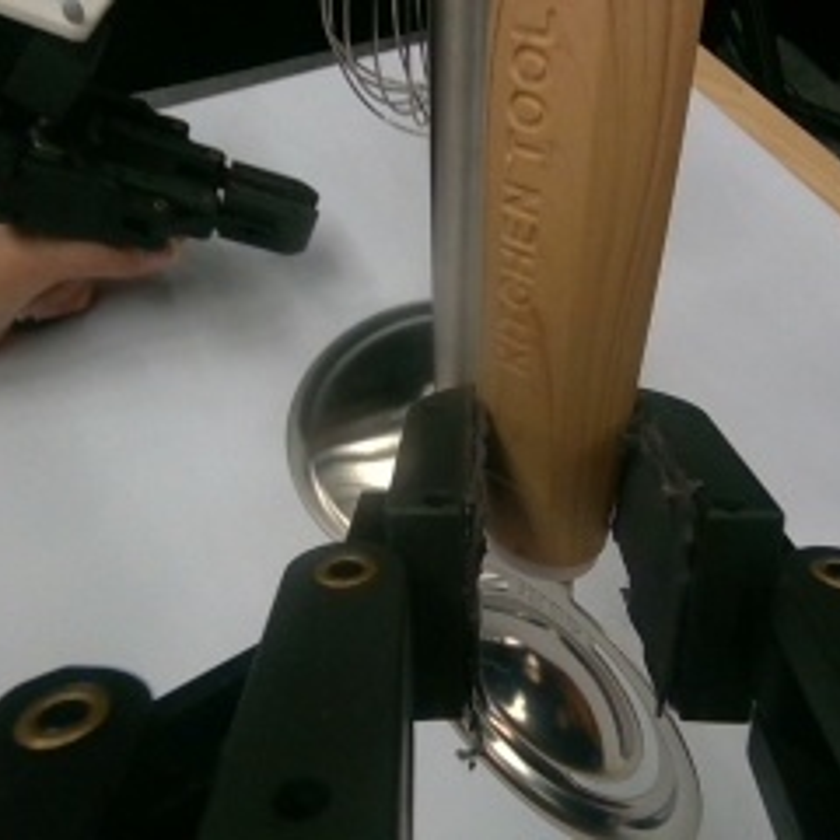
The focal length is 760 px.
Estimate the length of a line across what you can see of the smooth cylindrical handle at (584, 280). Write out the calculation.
True size ≈ 2.0 cm
Endpoints: (483, 268), (653, 289)
Size in the image = √((653 − 483)² + (289 − 268)²) = 171 px
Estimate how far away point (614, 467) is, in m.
0.101
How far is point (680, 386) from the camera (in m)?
0.357
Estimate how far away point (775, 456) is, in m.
0.338
